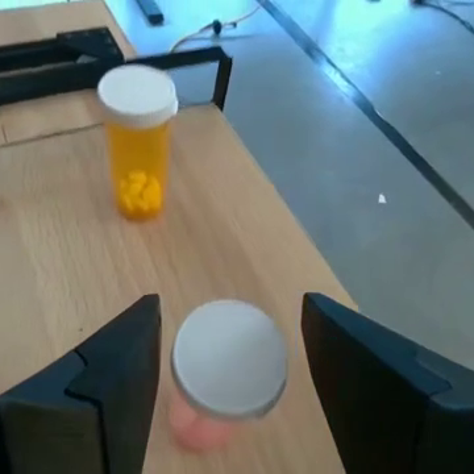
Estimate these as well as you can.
[request] If you numbered the orange bottle at (134, 142) and the pink bottle at (221, 369) from right to left, which would get number 1: the orange bottle at (134, 142) or the pink bottle at (221, 369)?
[reply] the pink bottle
[request] To nest the orange bottle at (134, 142) onto the pink bottle at (221, 369), which horizontal direction must the orange bottle at (134, 142) move as the camera sees it: right or left?
[reply] right
